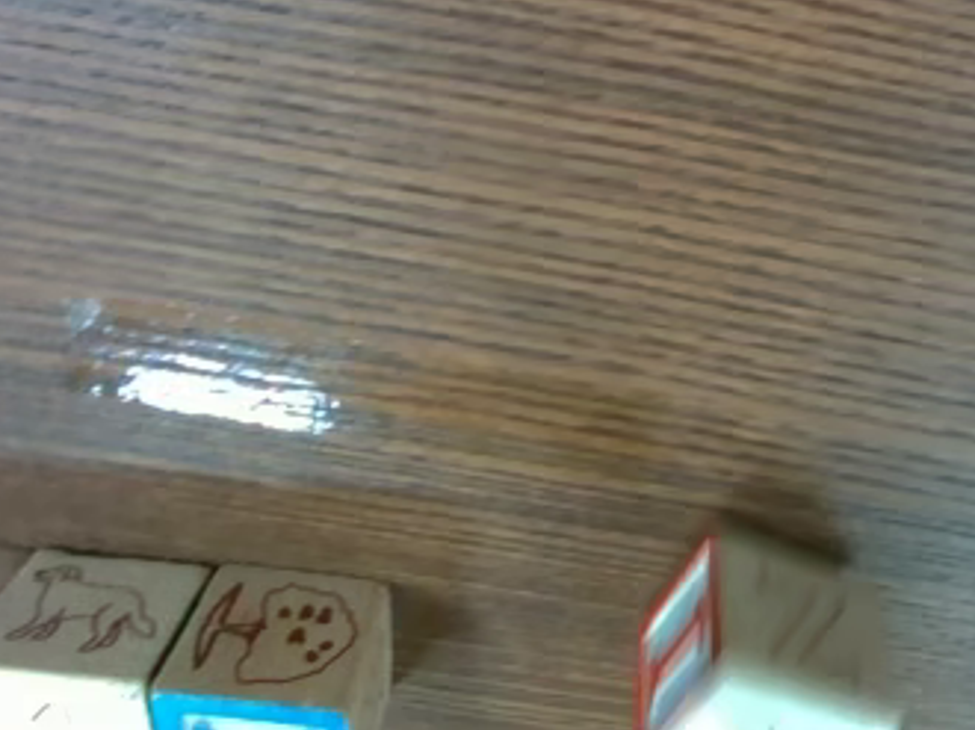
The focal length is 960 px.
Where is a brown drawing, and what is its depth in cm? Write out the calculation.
Position in the image: (78, 601)
Edge pixels: (36, 601), (153, 621)
Span in the image = sqrt((153 - 36)**2 + (621 - 601)**2) = 119 px
Physical span ~ 1.9 cm
Distance = focal length * physical span / span in the image = 960 * 1.9 / 119 = 15.3 cm
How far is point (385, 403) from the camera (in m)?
0.148
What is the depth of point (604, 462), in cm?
15.4
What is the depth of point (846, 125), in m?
0.125
